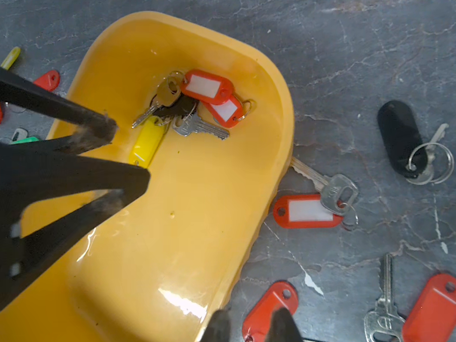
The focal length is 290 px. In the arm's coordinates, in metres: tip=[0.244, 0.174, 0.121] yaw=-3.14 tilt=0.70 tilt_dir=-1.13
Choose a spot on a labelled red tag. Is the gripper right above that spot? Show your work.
Labelled red tag: pixel (280, 296)
Where the gripper would land: (307, 255)
Gap right in the picture ≈ -0.019 m
Gap up in the picture ≈ -0.027 m
Picture right, in the arm's axes = (cos(yaw), sin(yaw)) = (cos(-3.14), sin(-3.14)) = (-1.000, -0.002)
Picture up, in the arm's axes = (-sin(yaw), cos(yaw)) = (0.002, -1.000)
Move = gap right × picture right + gap up × picture up = -0.019 × (-1.000, -0.002) + (-0.027) × (0.002, -1.000) = (0.019, 0.027) m
Target = tip + move = (0.244, 0.174) + (0.019, 0.027) = (0.263, 0.201) m
Distance to move = √(0.019² + 0.027²) = 0.033 m
Lined up (within 0.02 m)? 0.033 ≥ 0.02, so no
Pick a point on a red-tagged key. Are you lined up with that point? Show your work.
Red-tagged key: pixel (441, 305)
Where the gripper would land: (307, 255)
Gap right in the picture ≈ 0.079 m
Gap up in the picture ≈ -0.021 m
Picture right, in the arm's axes = (cos(yaw), sin(yaw)) = (cos(-3.14), sin(-3.14)) = (-1.000, -0.002)
Picture up, in the arm's axes = (-sin(yaw), cos(yaw)) = (0.002, -1.000)
Move = gap right × picture right + gap up × picture up = 0.079 × (-1.000, -0.002) + (-0.021) × (0.002, -1.000) = (-0.079, 0.021) m
Target = tip + move = (0.244, 0.174) + (-0.079, 0.021) = (0.165, 0.195) m
Distance to move = √((-0.079)² + 0.021²) = 0.082 m
Lined up (within 0.02 m)? 0.082 ≥ 0.02, so no
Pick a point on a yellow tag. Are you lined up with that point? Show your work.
Yellow tag: pixel (152, 133)
Where the gripper would land: (307, 255)
Gap right in the picture ≈ -0.130 m
Gap up in the picture ≈ 0.087 m
Picture right, in the arm's axes = (cos(yaw), sin(yaw)) = (cos(-3.14), sin(-3.14)) = (-1.000, -0.002)
Picture up, in the arm's axes = (-sin(yaw), cos(yaw)) = (0.002, -1.000)
Move = gap right × picture right + gap up × picture up = -0.130 × (-1.000, -0.002) + 0.087 × (0.002, -1.000) = (0.130, -0.087) m
Target = tip + move = (0.244, 0.174) + (0.130, -0.087) = (0.374, 0.087) m
Distance to move = √(0.130² + (-0.087)²) = 0.156 m
Lined up (within 0.02 m)? 0.156 ≥ 0.02, so no
